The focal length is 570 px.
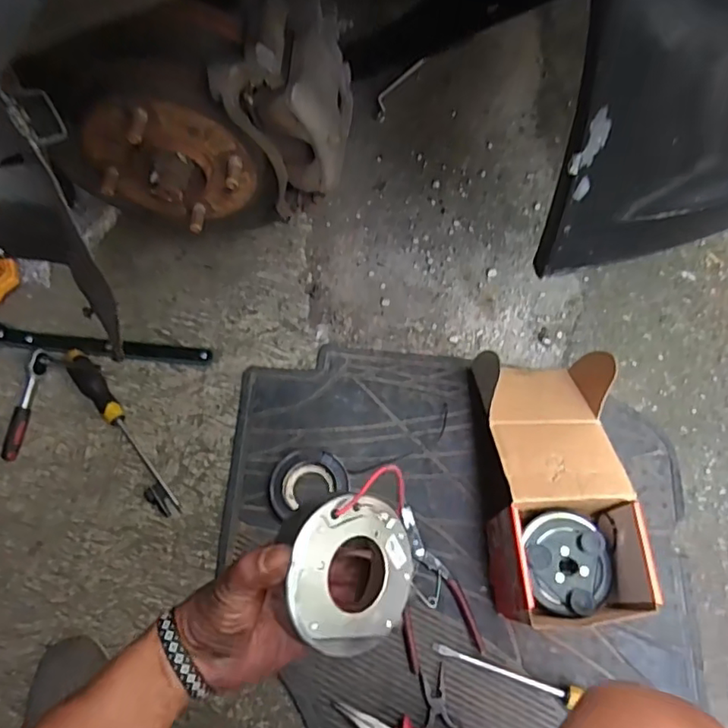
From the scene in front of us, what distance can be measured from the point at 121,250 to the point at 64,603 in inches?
18.67

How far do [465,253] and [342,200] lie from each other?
207 millimetres

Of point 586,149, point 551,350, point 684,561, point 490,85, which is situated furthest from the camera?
point 490,85

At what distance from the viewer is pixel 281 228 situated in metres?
0.848

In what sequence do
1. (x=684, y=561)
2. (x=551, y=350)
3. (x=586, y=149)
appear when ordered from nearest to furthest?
1. (x=586, y=149)
2. (x=684, y=561)
3. (x=551, y=350)

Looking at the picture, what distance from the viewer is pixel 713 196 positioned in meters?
0.462

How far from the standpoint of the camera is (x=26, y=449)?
0.733m

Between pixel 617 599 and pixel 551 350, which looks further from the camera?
pixel 551 350

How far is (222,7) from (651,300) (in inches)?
26.42

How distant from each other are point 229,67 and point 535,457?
0.491 metres

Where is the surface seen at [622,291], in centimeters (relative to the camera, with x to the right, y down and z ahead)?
(37.0, -10.3, 81.7)

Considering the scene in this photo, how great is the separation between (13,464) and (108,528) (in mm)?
151

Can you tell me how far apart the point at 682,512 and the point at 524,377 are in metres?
0.253

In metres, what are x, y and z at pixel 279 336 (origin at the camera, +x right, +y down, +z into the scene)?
(-0.117, -0.038, 0.799)

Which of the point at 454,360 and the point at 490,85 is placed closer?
the point at 454,360

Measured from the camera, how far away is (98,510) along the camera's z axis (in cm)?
72.0

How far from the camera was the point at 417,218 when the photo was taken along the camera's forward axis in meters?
0.875

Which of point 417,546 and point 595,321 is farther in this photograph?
point 595,321

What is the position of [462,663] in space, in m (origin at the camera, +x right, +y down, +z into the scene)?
(0.112, 0.340, 0.646)

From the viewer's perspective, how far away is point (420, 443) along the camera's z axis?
29.12 inches

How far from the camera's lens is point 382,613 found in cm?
35.5

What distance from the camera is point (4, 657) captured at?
646mm

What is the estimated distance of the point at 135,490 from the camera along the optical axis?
71.5 cm
